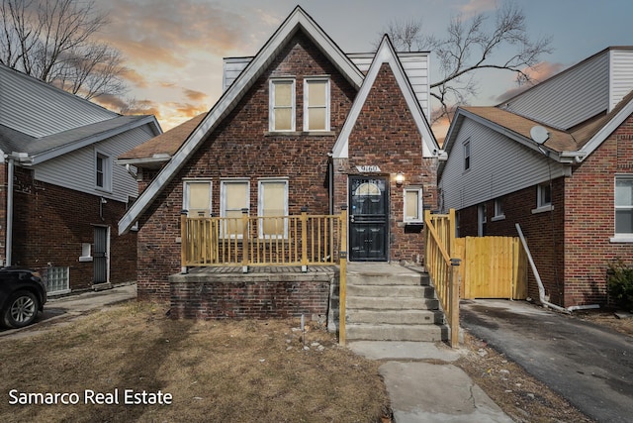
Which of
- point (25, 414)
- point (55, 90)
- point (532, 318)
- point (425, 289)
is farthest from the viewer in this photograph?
point (55, 90)

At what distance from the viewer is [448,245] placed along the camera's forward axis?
654 cm

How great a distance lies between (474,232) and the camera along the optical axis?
619 inches

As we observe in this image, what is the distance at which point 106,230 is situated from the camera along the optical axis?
1502cm

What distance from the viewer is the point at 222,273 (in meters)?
7.30

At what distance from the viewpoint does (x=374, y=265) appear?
8492 mm

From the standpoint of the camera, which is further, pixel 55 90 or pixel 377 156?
pixel 55 90

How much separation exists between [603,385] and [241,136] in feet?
31.1

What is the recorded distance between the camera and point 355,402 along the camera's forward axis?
12.6ft

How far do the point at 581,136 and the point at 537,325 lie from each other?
6.19 meters

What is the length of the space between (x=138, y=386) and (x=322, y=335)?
3.01 metres

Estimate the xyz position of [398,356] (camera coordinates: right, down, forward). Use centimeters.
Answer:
(125, 221, 521)

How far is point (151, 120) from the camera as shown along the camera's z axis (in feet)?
59.6

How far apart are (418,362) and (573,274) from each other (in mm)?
6860

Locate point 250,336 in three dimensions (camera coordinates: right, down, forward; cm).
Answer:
(-121, 228, 625)

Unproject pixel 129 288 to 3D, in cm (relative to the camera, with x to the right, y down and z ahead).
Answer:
(-801, 330, 1459)

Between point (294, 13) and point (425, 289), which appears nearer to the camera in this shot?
point (425, 289)

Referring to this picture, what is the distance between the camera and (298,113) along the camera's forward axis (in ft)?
33.5

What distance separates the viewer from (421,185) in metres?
9.08

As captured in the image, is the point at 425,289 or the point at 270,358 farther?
the point at 425,289

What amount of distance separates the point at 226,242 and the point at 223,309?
9.86 ft

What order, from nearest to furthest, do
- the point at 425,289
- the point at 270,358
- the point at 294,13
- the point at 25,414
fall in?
the point at 25,414, the point at 270,358, the point at 425,289, the point at 294,13

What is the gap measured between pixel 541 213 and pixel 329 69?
7758 millimetres
